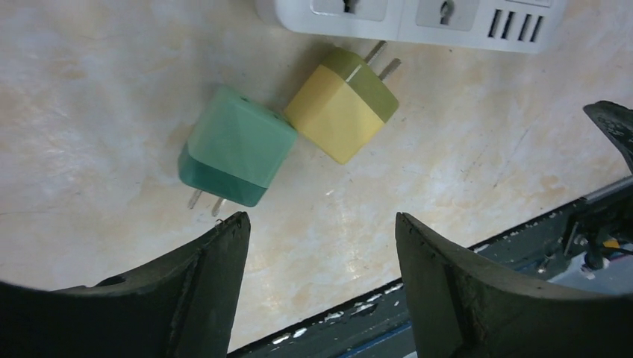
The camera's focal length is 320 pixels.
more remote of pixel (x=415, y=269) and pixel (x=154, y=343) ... pixel (x=415, y=269)
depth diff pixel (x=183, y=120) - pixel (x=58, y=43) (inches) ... 1.2
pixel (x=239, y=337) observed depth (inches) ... 9.5
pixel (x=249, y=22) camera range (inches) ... 5.7
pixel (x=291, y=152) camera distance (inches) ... 7.2
